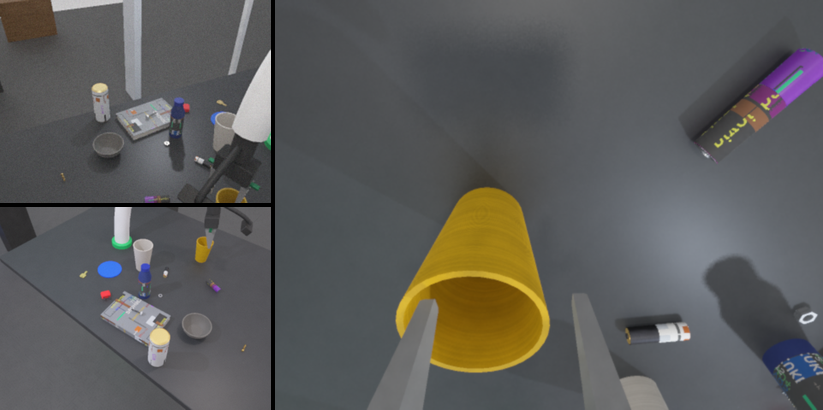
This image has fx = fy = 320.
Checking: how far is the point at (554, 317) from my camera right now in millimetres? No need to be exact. 268
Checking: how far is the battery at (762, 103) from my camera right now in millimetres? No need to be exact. 173
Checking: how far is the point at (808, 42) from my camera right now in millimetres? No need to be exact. 176
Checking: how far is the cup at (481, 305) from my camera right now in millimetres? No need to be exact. 180
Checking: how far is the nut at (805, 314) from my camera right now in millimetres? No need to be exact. 282
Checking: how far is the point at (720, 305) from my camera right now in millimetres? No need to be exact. 278
